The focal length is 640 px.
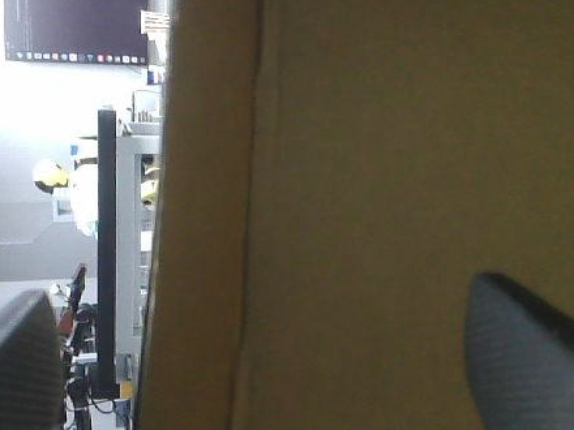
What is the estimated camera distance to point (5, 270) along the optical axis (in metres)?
5.416

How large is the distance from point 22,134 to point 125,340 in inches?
158.80

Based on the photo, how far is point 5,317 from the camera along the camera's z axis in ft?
0.336

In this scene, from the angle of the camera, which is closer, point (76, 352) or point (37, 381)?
point (37, 381)

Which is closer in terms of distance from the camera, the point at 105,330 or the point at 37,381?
the point at 37,381

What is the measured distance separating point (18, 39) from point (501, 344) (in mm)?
5520

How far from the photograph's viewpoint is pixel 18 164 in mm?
5216

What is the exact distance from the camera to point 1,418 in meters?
0.097

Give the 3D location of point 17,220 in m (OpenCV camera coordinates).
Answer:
(-2.248, 0.050, 5.325)

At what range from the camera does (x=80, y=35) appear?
5.124 metres

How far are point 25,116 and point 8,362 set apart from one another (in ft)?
18.108

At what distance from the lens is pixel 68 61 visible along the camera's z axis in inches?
202.43

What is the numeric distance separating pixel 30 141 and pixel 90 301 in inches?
124.66

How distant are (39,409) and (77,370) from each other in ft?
6.328

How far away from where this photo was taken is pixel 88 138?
7.960 ft

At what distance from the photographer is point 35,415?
10.9 cm

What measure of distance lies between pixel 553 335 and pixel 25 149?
5.584 meters

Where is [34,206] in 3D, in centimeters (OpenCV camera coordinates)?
(-211.1, -7.0, 532.8)

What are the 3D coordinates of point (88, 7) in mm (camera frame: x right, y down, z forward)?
(-1622, -1699, 5087)

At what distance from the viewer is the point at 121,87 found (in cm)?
529.9
